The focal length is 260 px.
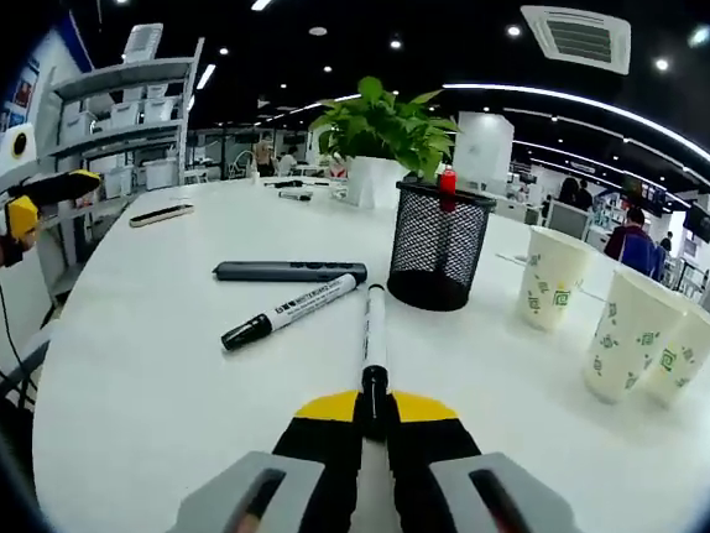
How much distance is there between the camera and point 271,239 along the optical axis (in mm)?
357

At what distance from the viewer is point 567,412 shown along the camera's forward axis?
10.1cm

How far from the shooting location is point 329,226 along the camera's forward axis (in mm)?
441

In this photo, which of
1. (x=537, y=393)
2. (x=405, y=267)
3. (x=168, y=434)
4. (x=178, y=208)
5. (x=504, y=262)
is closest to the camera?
(x=168, y=434)

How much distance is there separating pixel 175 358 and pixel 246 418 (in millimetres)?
68

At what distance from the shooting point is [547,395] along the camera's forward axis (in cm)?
11.7

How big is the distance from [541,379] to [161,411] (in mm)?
231

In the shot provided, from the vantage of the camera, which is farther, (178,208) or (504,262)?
(178,208)

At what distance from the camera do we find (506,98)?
11.499 feet

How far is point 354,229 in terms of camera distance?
43.6cm

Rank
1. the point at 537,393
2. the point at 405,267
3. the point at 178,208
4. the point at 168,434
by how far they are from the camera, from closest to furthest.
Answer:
the point at 168,434, the point at 537,393, the point at 405,267, the point at 178,208

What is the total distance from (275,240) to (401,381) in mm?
273

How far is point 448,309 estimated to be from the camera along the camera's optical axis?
21.1 centimetres

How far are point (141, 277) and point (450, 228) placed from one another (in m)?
0.310

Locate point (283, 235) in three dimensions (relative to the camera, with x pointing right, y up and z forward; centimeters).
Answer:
(-10.6, 4.6, 37.6)

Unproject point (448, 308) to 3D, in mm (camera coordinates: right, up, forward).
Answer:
(80, -36, 210)

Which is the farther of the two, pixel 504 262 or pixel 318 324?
pixel 504 262

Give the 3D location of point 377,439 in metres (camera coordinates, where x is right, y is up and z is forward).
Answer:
(0.010, -0.081, 0.102)

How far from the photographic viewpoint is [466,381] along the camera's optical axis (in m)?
0.136

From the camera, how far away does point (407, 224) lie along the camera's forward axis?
20.5cm

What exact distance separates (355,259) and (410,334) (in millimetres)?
146

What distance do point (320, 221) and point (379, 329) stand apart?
0.340 meters

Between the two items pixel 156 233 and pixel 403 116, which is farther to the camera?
pixel 403 116
